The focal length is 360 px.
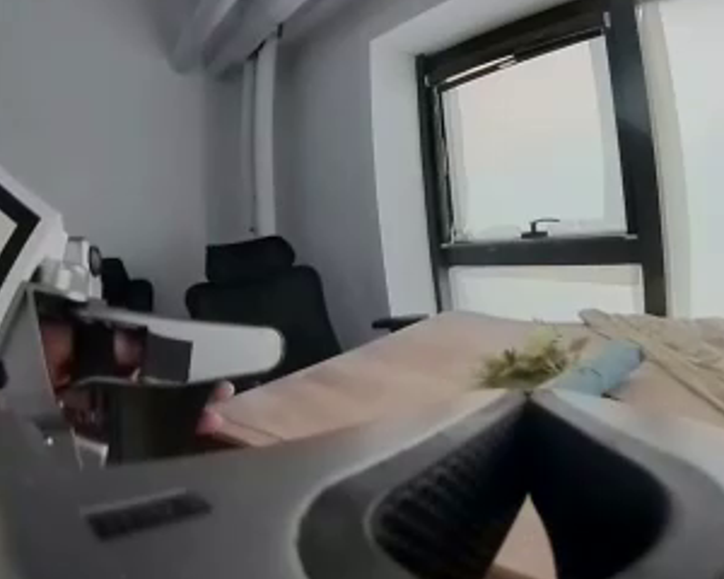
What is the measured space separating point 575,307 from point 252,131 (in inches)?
68.50

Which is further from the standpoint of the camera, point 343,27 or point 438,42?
point 343,27

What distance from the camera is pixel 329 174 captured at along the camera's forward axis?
165.9 cm

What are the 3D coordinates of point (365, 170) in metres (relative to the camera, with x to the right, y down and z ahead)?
(-0.003, -0.463, 1.435)

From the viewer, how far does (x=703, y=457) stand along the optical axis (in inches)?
2.01

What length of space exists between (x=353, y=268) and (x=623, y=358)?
1228 mm

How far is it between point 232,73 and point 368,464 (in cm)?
244.8

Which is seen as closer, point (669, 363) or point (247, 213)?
point (669, 363)

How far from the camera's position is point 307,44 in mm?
1710

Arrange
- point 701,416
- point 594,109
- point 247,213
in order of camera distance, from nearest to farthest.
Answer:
point 701,416
point 594,109
point 247,213

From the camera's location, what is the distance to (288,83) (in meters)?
1.887

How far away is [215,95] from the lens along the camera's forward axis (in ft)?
6.678

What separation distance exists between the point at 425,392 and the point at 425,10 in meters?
1.205

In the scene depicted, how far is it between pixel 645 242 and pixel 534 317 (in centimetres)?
56.0

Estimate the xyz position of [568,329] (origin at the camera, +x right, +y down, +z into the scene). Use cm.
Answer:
(49.7, 11.9, 81.9)

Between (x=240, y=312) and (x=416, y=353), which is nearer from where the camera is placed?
(x=416, y=353)

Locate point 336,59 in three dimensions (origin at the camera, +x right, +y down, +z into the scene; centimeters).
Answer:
(-18.2, -100.9, 151.3)

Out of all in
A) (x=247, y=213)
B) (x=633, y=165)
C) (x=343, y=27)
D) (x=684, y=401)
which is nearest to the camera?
(x=684, y=401)

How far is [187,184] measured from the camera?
202.7 centimetres

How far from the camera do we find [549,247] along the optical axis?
1.170 meters

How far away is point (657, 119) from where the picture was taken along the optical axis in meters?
0.756

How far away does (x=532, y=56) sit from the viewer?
1.041m

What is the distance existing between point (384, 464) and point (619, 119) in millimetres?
1178
